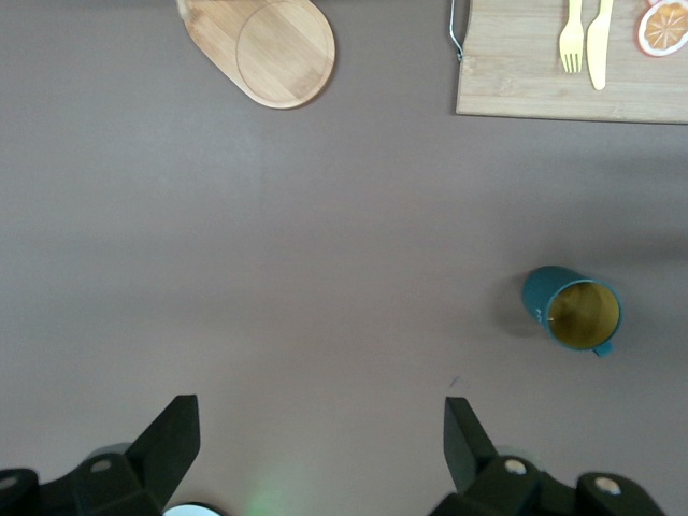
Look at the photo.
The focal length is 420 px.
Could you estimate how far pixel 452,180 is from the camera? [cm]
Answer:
About 53.9 centimeters.
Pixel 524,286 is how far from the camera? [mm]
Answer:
Estimated at 551 millimeters.
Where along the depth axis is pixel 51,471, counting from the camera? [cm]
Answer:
I'd estimate 68.1 centimeters.
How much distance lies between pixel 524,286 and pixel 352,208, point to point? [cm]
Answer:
I'd say 25.1 centimeters.
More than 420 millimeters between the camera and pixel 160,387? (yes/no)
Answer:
Yes
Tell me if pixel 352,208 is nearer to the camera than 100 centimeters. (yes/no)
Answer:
Yes
